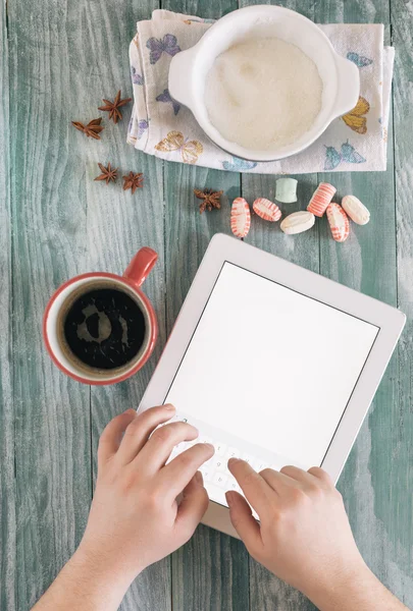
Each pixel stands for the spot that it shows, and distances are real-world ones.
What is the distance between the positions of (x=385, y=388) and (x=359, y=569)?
254mm

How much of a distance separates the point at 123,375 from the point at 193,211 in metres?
0.25

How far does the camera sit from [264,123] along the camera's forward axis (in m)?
0.69

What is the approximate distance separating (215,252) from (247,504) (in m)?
0.29

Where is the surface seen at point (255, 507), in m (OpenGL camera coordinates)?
(0.05, -0.20, -0.55)

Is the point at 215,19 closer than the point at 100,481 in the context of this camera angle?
No

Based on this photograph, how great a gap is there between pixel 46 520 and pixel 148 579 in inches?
5.9

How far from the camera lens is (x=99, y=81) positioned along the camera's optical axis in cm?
73

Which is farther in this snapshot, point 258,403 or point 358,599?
point 258,403

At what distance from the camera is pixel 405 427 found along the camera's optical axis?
0.75 metres

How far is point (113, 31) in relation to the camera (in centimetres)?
73

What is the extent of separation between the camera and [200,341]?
2.25ft

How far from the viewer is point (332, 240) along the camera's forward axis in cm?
75

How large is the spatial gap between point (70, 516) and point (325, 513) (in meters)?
0.34

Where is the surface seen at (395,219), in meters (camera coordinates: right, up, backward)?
(0.25, 0.11, -0.75)

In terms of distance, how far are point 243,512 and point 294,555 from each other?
62 mm

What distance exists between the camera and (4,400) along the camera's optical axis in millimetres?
729

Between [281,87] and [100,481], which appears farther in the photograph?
[281,87]

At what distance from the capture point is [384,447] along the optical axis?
2.45ft

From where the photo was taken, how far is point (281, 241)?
0.74 meters

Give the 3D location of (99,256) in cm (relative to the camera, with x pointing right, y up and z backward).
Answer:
(-14, 6, -73)
